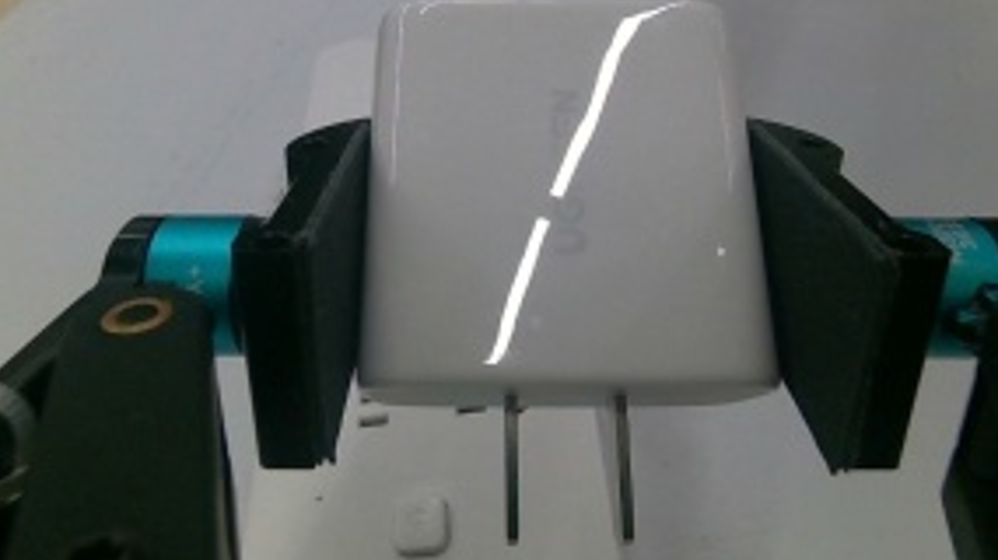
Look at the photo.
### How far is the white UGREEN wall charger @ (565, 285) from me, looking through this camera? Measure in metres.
0.086

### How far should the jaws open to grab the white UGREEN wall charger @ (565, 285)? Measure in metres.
0.046

